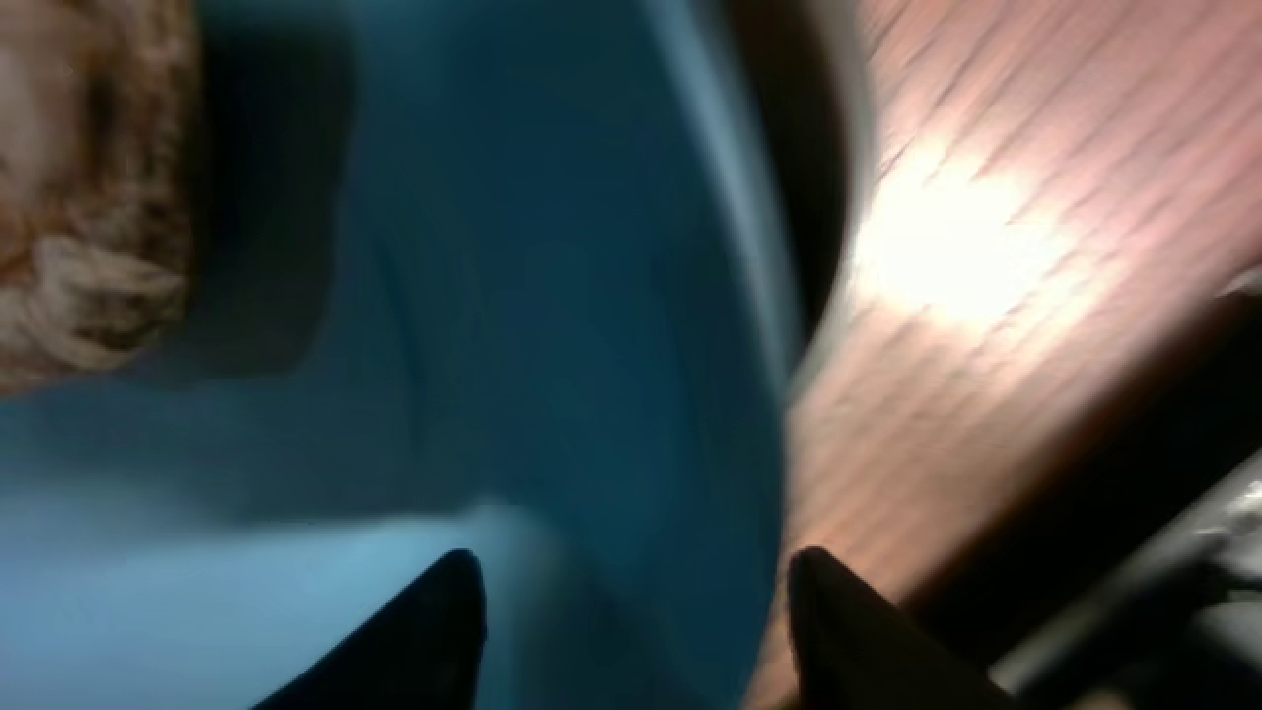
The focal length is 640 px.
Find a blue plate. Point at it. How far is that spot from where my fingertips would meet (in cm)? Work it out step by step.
Where the fingertips would meet: pixel (629, 582), depth: about 9.5 cm
Blue plate: pixel (476, 363), depth: about 9.5 cm
Ahead = object depth - fingertip depth = 9.5 - 9.5 = 0.0 cm
Right of the fingertips: about -2.3 cm
Down from the fingertips: about -3.3 cm
Distance = sqrt(ahead^2 + right^2 + down^2) = sqrt(0.0^2 + (-2.3)^2 + (-3.3)^2) = 4.0 cm
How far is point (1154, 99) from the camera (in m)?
0.086
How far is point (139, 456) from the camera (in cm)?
9.9
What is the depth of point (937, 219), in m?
0.093
